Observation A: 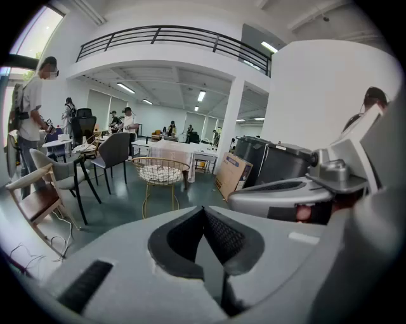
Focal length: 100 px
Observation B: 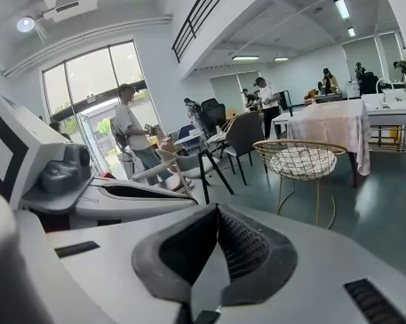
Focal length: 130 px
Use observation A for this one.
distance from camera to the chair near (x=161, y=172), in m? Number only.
0.97

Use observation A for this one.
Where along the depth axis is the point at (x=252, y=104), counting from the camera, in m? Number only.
3.54

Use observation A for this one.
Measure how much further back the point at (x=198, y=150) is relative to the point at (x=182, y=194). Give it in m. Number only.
0.88

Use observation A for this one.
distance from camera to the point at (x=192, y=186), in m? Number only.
1.69

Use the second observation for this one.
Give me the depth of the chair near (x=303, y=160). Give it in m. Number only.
0.73

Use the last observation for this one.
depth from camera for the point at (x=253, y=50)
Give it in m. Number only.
3.20

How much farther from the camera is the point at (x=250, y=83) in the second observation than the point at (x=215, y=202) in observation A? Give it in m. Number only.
3.86

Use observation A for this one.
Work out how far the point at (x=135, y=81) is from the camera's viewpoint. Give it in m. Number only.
2.64

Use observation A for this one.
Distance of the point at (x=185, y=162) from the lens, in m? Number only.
1.32

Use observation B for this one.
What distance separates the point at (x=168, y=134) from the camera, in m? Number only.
4.27

